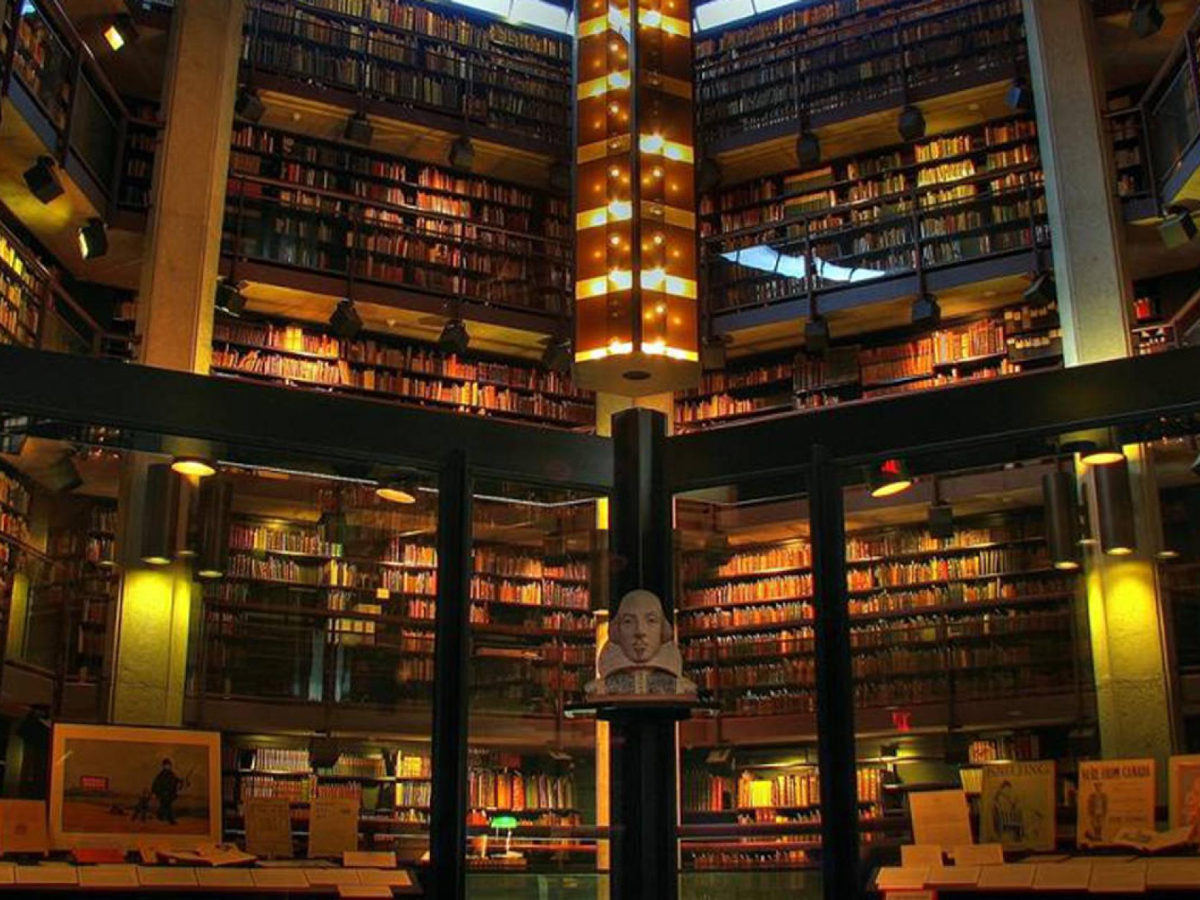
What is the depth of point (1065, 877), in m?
3.604
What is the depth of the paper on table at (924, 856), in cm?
385.9
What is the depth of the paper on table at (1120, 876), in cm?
353.5
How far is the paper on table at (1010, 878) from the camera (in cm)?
365.8
